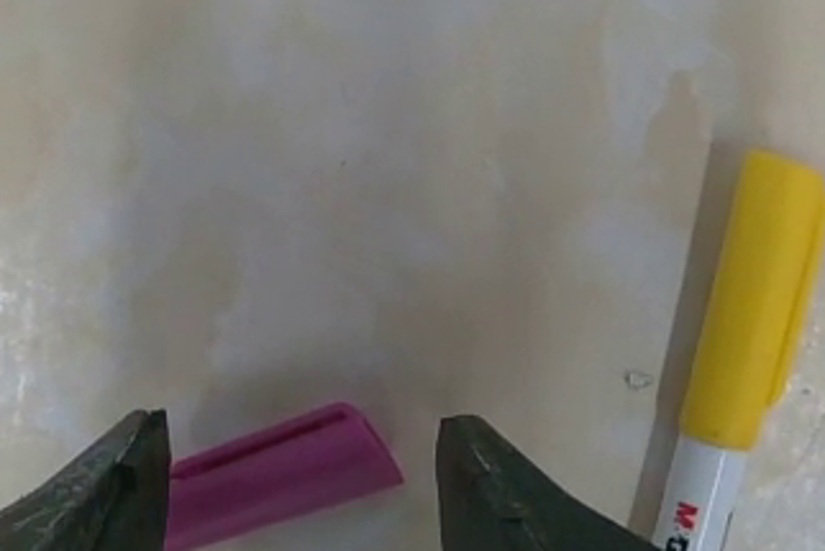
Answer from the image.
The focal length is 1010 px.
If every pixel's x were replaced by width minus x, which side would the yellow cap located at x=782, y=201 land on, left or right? left
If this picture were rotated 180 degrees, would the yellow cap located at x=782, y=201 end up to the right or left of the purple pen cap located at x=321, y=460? left
